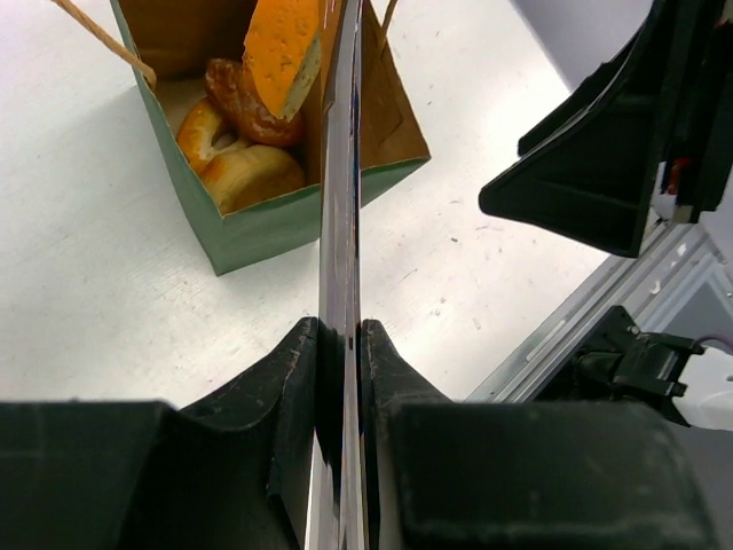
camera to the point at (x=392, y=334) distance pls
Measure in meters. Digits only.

0.503

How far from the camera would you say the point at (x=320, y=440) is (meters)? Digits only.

0.120

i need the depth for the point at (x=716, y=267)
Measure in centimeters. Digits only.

65.3

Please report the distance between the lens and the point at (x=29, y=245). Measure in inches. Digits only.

16.0

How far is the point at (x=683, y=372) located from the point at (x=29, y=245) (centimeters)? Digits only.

62.3

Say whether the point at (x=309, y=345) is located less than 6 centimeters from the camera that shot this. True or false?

false

